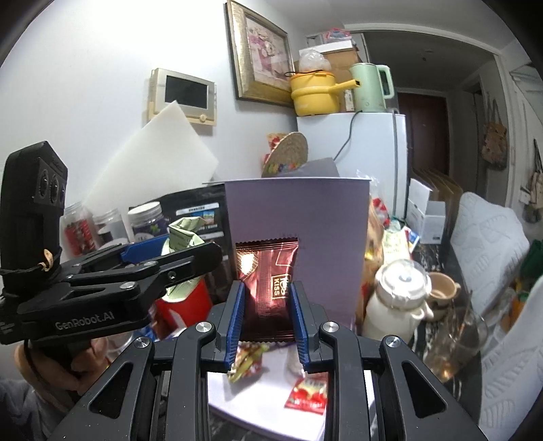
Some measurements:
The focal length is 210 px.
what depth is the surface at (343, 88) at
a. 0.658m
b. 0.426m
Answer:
a
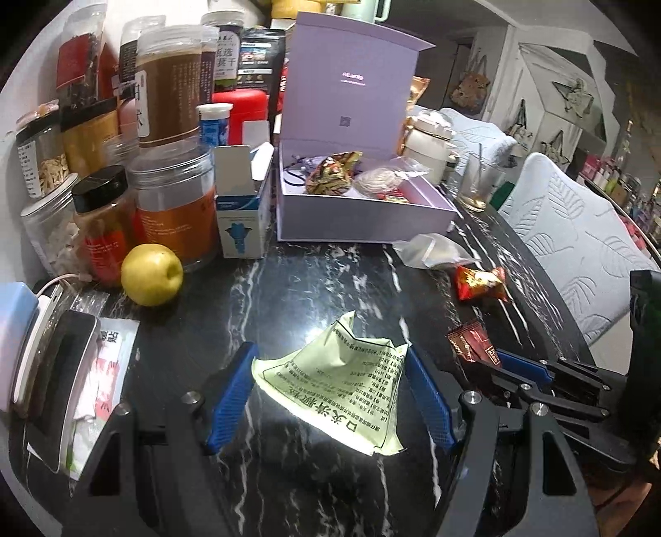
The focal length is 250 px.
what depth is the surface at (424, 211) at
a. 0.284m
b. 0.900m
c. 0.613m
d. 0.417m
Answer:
a
